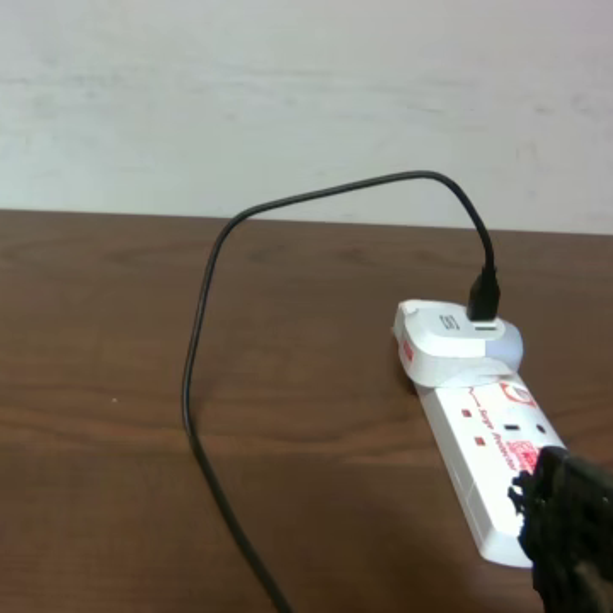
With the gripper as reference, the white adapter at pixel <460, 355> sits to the right.
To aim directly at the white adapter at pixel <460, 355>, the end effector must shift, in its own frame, down.
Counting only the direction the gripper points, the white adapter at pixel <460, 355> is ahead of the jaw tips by 21 cm.
